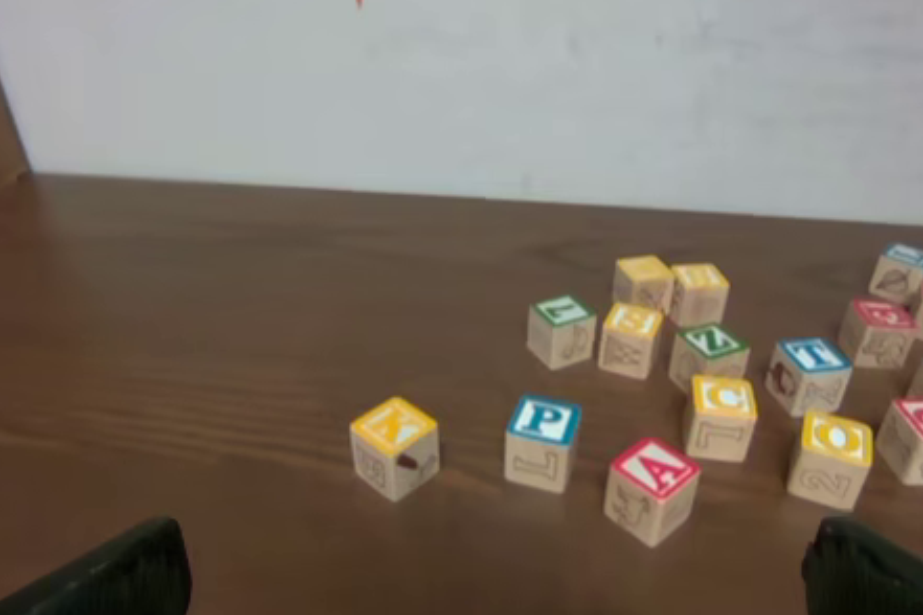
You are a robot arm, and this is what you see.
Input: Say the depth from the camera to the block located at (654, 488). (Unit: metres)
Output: 0.287 m.
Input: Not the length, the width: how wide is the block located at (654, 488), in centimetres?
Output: 4.1 cm.
